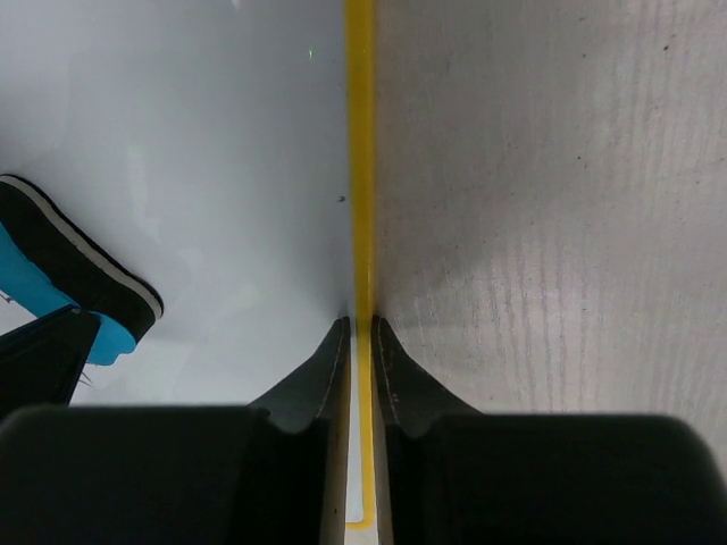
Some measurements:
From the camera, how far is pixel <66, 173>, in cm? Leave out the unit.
14.4

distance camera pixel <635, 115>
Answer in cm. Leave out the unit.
9.2

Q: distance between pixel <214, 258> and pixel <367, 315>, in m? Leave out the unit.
0.056

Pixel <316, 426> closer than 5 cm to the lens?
No

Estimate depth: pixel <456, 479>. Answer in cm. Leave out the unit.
3.4

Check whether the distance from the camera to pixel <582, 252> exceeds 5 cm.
Yes

